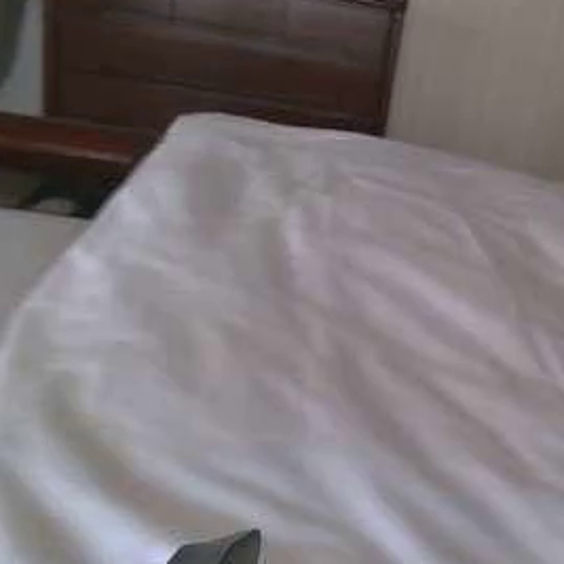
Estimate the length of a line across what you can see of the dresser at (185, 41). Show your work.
Real span ≈ 112.7 cm
Endpoints: (46, 21), (393, 71)
Span in the image = √((393 - 46)² + (71 - 21)²) = 351 px
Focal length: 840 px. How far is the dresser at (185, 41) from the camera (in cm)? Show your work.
Depth = focal length × real span / span in the image = 840 × 112.7 / 351 = 269.7 cm
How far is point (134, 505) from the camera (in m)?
0.414
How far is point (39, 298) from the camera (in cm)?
71.0
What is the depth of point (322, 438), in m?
0.511
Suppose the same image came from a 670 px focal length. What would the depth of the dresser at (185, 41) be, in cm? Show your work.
Depth = focal length × real span / span in the image = 670 × 112.7 / 351 = 215.1 cm
